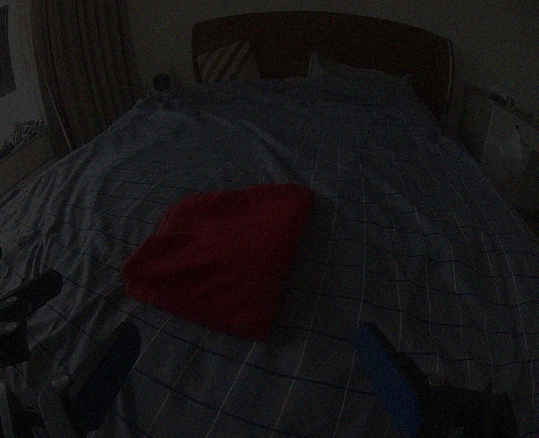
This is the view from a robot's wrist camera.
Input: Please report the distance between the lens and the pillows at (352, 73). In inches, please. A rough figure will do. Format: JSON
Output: {"answer_in": 51}
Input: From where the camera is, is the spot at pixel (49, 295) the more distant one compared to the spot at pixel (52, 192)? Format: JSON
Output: {"answer": false}
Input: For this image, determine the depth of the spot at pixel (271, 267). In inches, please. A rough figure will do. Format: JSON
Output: {"answer_in": 10}
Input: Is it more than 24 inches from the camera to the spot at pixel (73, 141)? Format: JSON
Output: {"answer": true}
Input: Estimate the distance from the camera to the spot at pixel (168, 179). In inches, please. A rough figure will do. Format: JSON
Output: {"answer_in": 20}
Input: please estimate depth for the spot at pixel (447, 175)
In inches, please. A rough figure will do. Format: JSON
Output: {"answer_in": 22}
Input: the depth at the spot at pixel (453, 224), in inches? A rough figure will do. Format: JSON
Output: {"answer_in": 15}
